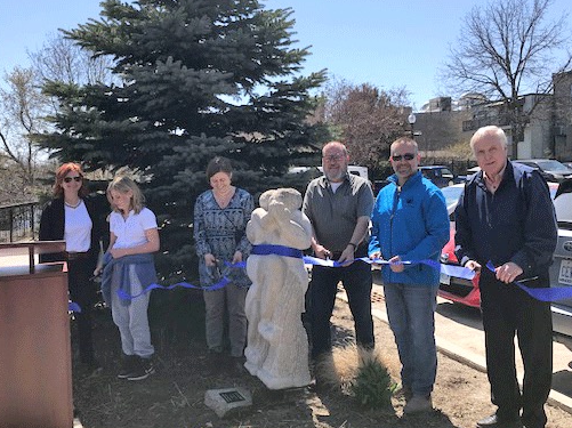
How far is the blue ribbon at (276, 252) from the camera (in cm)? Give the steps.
Edges: (250, 249), (303, 254)
Actual size ≈ 38.6 cm
Size in the image = sqrt((303 - 250)^2 + (254 - 249)^2) = 53 px
Focal length ≈ 550 px
Depth = focal length * actual size / size in the image = 550 * 38.6 / 53 = 400.6 cm
